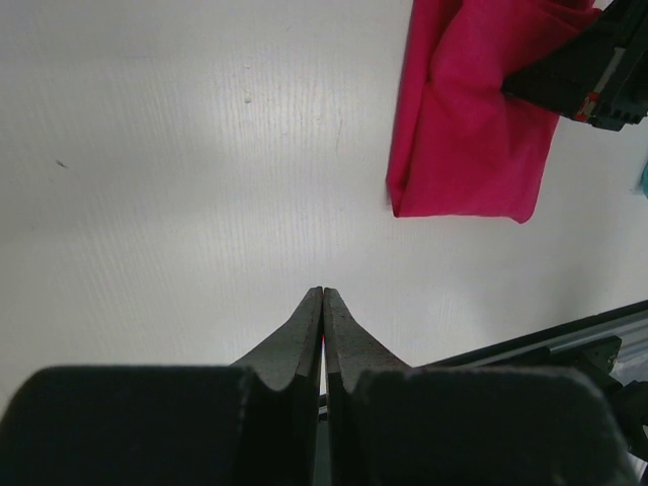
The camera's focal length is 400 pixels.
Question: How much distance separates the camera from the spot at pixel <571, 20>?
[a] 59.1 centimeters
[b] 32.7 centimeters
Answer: b

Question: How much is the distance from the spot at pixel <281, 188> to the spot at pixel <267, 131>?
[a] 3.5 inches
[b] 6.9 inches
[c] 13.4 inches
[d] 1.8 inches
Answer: d

